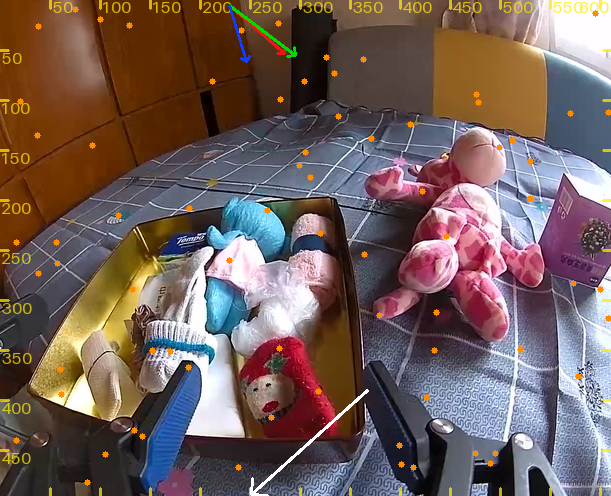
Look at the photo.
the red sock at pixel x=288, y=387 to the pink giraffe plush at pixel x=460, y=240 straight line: 18.7 cm
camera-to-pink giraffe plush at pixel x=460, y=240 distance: 24.0 cm
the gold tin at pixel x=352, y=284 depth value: 23.0 cm
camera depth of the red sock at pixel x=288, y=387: 18.5 cm
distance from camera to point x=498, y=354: 21.4 cm
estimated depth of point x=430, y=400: 19.3 cm
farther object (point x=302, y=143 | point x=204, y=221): point x=302, y=143
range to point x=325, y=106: 97.3 cm
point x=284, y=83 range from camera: 129.0 cm
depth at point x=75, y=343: 23.1 cm
